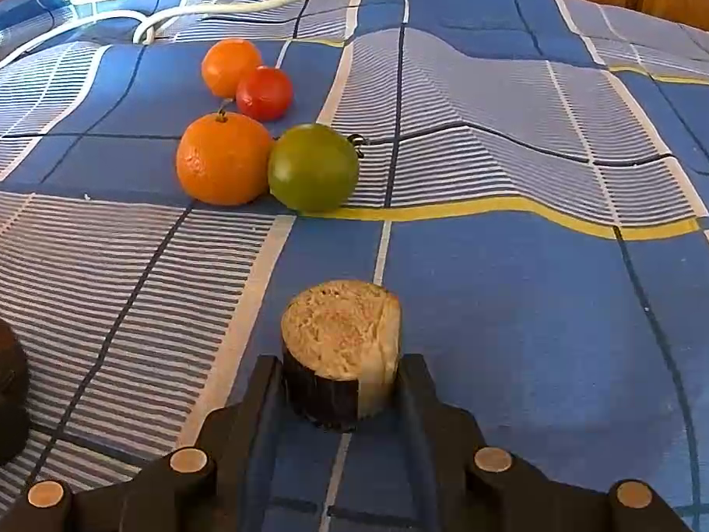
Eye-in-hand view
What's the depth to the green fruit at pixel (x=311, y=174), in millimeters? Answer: 166 mm.
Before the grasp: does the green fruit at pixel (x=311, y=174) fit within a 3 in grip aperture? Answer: Yep.
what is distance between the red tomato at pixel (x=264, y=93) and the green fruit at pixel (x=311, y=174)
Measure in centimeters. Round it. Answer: 8 cm.
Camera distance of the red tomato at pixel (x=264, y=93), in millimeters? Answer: 223 mm.
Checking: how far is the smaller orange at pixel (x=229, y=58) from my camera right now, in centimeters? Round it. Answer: 24 cm.
